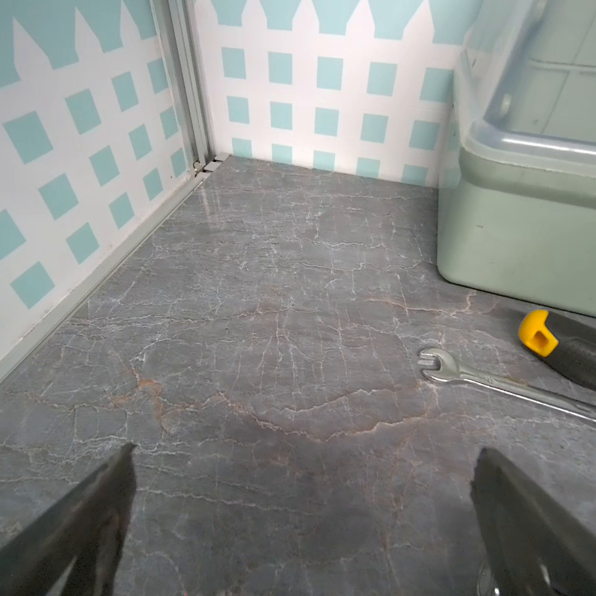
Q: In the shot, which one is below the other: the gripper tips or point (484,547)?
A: Point (484,547) appears below the gripper tips in the shot.
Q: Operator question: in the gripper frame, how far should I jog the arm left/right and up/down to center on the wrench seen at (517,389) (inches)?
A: The gripper should go 5.3 in right and 2.2 in down.
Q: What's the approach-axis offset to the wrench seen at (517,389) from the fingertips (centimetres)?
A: Something like 9.6 cm.
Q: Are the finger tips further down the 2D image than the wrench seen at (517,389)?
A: Yes.
